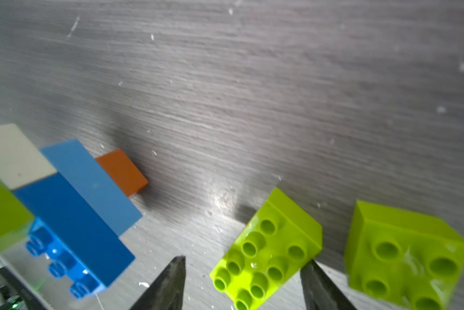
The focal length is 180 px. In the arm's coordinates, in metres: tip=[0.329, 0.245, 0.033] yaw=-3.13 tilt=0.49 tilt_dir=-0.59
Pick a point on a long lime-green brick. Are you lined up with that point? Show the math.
Long lime-green brick: at (268, 257)
Spot straight below the gripper: (260, 267)
Offset right in the picture ≈ 0.004 m
Offset up in the picture ≈ 0.007 m
Picture right, in the arm's axes = (cos(yaw), sin(yaw)) = (cos(-3.13), sin(-3.13)) = (-1.000, -0.012)
Picture up, in the arm's axes = (-sin(yaw), cos(yaw)) = (0.012, -1.000)
Move = offset right × picture right + offset up × picture up = 0.004 × (-1.000, -0.012) + 0.007 × (0.012, -1.000) = (-0.004, -0.007) m
Goal = tip + move = (0.329, 0.245) + (-0.004, -0.007) = (0.325, 0.238) m
Length of the move = √((-0.004)² + (-0.007)²) = 0.008 m
Lined up (within 0.02 m)? 0.008 < 0.02, so yes
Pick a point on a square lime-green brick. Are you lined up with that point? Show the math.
Square lime-green brick: at (404, 260)
Spot straight below the gripper: (260, 267)
Offset right in the picture ≈ 0.058 m
Offset up in the picture ≈ 0.021 m
Picture right, in the arm's axes = (cos(yaw), sin(yaw)) = (cos(-3.13), sin(-3.13)) = (-1.000, -0.012)
Picture up, in the arm's axes = (-sin(yaw), cos(yaw)) = (0.012, -1.000)
Move = offset right × picture right + offset up × picture up = 0.058 × (-1.000, -0.012) + 0.021 × (0.012, -1.000) = (-0.058, -0.022) m
Goal = tip + move = (0.329, 0.245) + (-0.058, -0.022) = (0.271, 0.223) m
Length of the move = √((-0.058)² + (-0.022)²) = 0.062 m
Lined up (within 0.02 m)? 0.062 ≥ 0.02, so no
